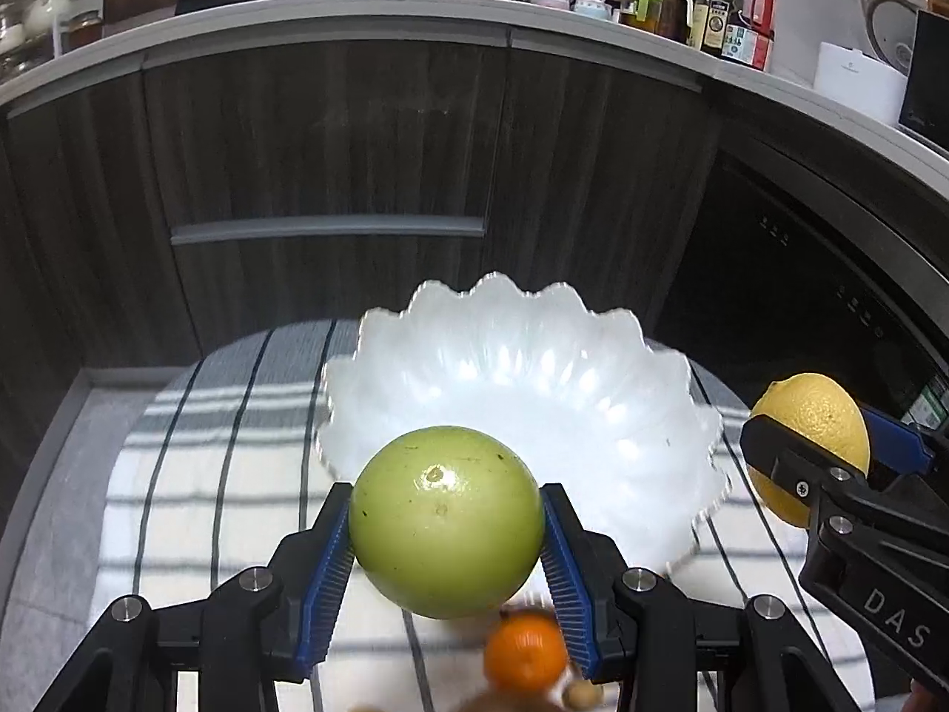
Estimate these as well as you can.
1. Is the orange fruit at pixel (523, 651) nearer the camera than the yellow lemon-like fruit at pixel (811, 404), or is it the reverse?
yellow lemon-like fruit
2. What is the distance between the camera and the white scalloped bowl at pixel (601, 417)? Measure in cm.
36.7
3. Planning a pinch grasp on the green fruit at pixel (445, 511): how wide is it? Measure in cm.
4.2
